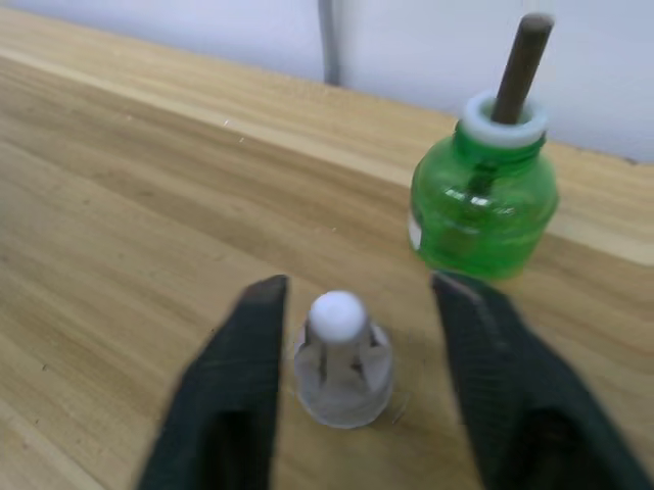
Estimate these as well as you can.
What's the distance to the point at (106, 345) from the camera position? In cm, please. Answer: approximately 12.3 cm
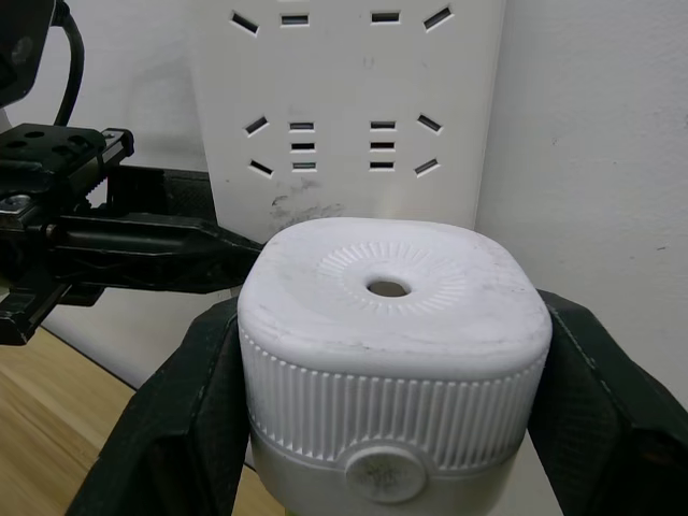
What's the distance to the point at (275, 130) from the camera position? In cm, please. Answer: approximately 11.1 cm
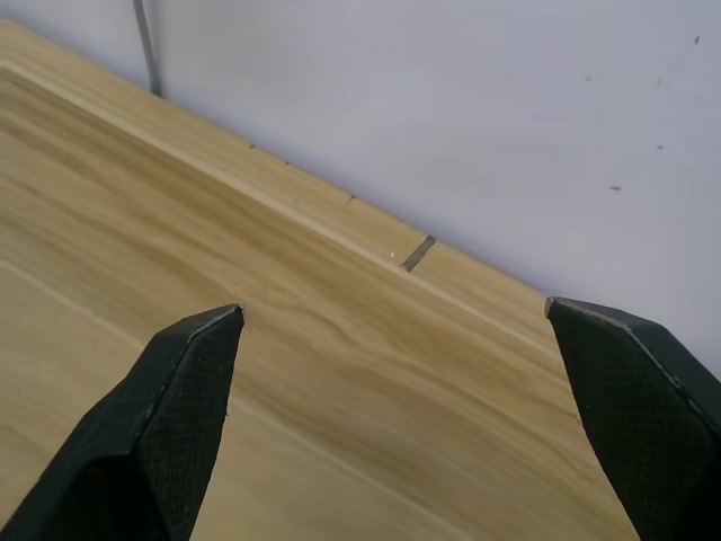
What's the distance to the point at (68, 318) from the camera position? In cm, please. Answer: approximately 24.2 cm
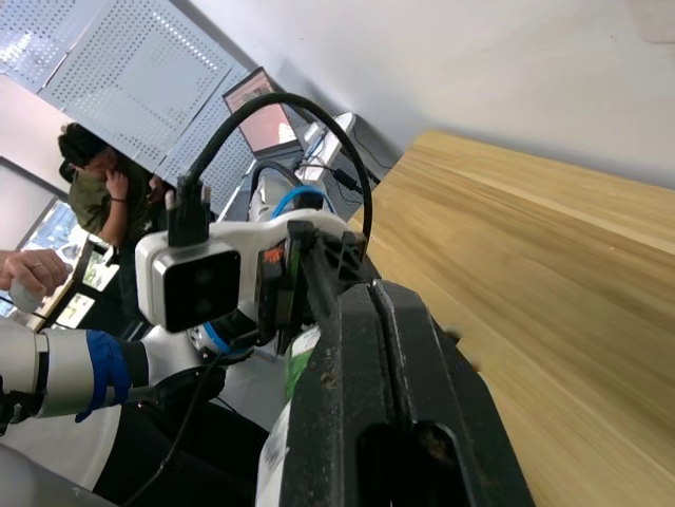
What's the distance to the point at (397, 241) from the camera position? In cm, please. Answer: approximately 56.6 cm
